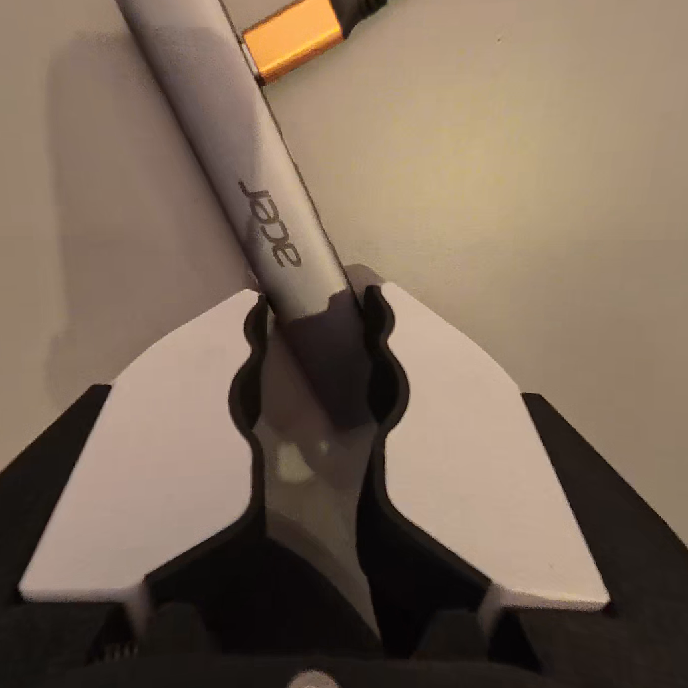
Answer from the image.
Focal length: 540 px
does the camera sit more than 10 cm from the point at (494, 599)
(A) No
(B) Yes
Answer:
A
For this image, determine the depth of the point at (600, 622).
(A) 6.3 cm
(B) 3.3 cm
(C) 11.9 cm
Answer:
A
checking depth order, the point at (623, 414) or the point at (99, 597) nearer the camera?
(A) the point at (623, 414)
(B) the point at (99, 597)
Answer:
B
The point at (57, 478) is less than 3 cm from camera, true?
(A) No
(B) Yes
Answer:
A
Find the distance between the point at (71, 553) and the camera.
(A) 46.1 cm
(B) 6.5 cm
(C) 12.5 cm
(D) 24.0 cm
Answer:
B
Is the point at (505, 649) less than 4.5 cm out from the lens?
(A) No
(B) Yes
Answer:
A
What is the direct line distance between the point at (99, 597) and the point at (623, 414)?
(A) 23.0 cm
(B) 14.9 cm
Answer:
B
